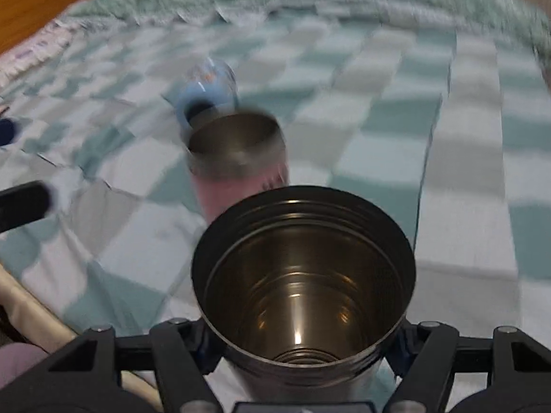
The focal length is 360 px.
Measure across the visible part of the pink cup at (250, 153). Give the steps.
Real size ≈ 7.5 cm
Edges: (192, 177), (283, 140)
Apparent size = √((283 − 192)² + (177 − 140)²) = 98 px
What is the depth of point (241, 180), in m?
0.249
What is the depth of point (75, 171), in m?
0.402
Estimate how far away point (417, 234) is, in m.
0.321
